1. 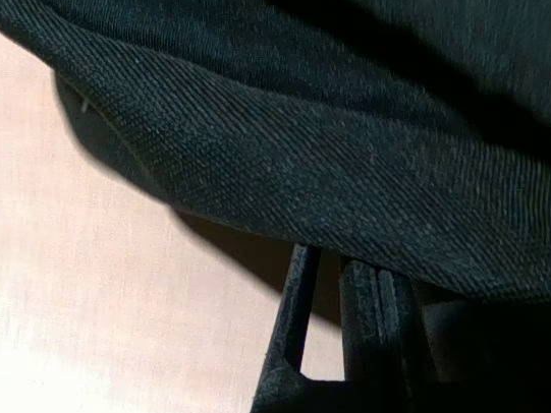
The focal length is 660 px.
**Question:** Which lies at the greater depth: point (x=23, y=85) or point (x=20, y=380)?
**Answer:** point (x=23, y=85)

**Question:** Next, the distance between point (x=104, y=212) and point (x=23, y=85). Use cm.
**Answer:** 5.8

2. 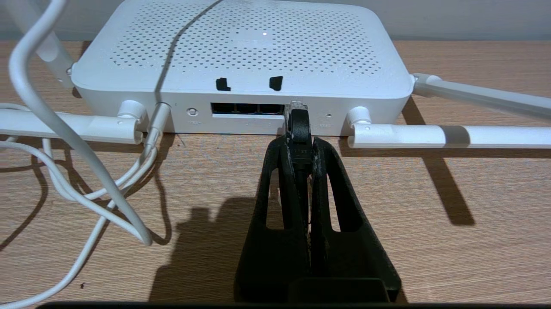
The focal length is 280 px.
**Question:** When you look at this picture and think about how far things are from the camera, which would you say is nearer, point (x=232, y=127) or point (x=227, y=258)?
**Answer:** point (x=227, y=258)

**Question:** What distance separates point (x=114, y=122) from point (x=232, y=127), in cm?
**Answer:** 7.4

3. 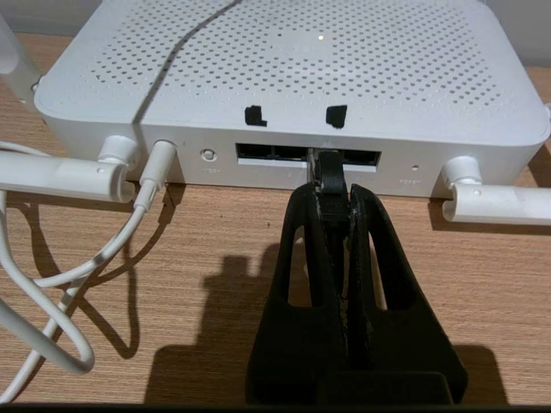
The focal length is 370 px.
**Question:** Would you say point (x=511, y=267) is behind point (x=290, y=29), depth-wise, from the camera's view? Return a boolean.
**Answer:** false

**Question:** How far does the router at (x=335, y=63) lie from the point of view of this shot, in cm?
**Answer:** 17.1

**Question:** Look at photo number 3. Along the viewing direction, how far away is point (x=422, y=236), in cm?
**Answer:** 16.9

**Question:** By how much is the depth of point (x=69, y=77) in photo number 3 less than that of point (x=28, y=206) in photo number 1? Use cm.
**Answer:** 5.3

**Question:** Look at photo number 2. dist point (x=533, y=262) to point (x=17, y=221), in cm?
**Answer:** 30.0

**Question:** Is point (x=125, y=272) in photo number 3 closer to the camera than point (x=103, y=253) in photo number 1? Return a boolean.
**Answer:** true

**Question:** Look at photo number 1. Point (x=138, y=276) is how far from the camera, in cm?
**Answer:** 21.9

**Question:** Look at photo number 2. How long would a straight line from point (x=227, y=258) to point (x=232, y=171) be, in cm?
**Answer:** 5.8

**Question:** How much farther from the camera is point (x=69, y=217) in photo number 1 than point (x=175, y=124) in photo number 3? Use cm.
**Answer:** 7.0

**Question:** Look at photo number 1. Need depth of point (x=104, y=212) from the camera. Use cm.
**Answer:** 22.5

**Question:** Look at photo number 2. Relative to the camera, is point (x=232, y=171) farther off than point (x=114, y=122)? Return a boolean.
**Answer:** true

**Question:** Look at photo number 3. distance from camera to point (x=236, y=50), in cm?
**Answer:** 17.7

